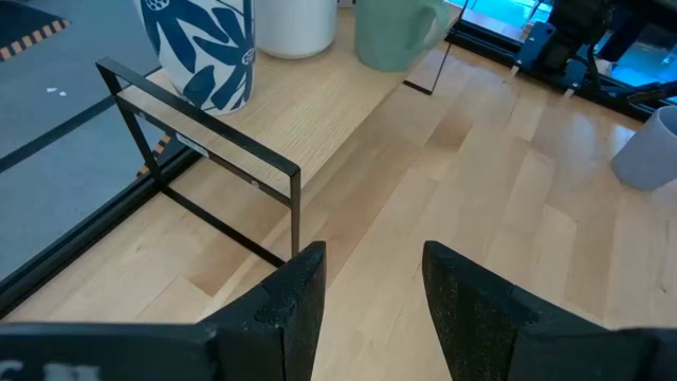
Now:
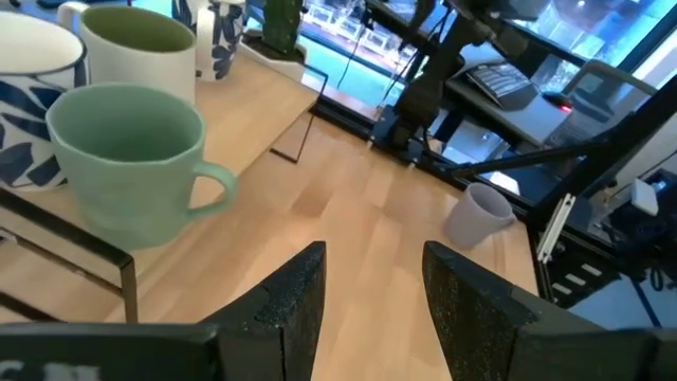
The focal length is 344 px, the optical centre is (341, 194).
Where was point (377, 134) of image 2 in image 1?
[524, 58]
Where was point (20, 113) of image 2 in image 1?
[206, 36]
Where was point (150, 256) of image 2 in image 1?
[312, 169]
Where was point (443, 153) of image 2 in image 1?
[613, 76]
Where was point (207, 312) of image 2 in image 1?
[352, 236]
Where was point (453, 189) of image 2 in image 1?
[625, 119]
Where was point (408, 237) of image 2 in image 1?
[564, 175]
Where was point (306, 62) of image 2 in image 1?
out of view
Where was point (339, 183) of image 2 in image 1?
[479, 115]
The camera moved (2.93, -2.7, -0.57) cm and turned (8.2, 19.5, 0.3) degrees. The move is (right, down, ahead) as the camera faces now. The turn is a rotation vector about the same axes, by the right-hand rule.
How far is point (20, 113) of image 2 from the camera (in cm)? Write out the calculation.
In image 1: (206, 36)
Lens distortion: small
With the camera's turn undone = (206, 36) rotated by (-8.2, -19.5, -0.3) degrees = (57, 66)
Shift in y = 66 - 113 = -47 px
Pixels from centre = 66 - 194 = -128 px
Depth = (focal length * move down - pixels from centre * move ahead) / shift = (344 * (-2.7) - (-128) * (-0.57)) / (-47) = (-928.8 - 72.96) / (-47) = -1001.76 / (-47) = 21.3 cm
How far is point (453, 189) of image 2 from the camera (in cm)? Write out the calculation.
In image 1: (625, 119)
Lens distortion: small
With the camera's turn undone = (625, 119) rotated by (-8.2, -19.5, -0.3) degrees = (463, 177)
Shift in y = 177 - 189 = -12 px
Pixels from centre = 177 - 194 = -17 px
Depth = (focal length * move down - pixels from centre * move ahead) / shift = (344 * (-2.7) - (-17) * (-0.57)) / (-12) = (-928.8 - 9.69) / (-12) = -938.49 / (-12) = 78.2 cm
